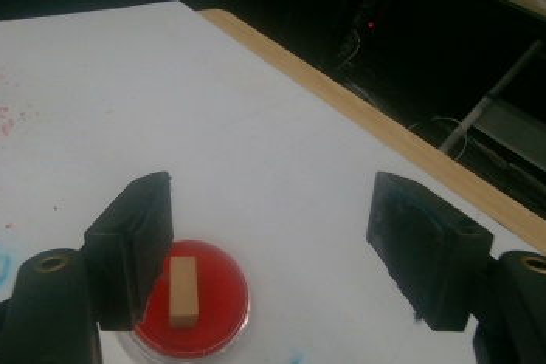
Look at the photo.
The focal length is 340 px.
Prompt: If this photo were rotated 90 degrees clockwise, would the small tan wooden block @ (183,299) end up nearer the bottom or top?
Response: top

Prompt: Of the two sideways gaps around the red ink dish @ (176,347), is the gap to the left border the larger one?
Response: no

